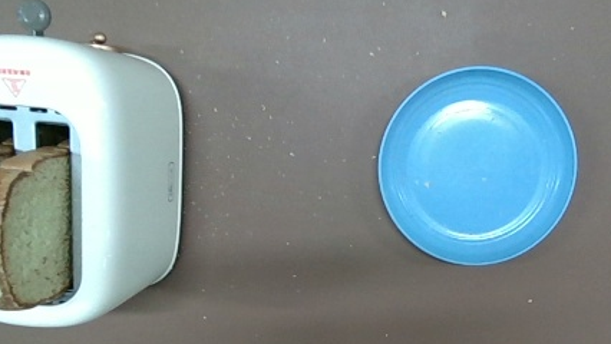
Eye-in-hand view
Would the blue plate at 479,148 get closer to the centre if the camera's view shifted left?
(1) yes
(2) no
2
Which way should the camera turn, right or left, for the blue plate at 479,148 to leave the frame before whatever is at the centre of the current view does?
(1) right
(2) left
2
